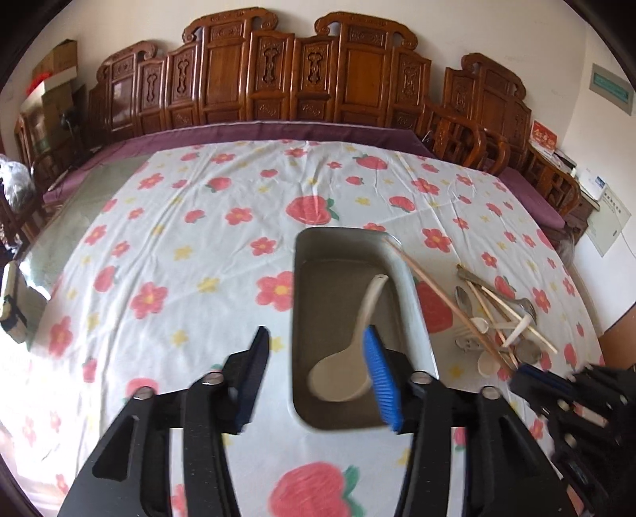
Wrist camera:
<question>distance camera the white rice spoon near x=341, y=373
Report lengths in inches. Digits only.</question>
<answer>8.0</answer>
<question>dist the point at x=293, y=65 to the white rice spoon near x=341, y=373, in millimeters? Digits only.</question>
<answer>1285</answer>
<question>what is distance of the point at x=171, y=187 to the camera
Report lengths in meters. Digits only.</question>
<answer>0.415</answer>
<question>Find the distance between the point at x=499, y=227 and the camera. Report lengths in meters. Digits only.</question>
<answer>0.420</answer>
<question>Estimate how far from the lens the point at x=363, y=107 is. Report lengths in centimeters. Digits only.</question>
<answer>100.9</answer>
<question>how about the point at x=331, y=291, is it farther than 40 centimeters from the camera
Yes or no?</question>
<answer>No</answer>
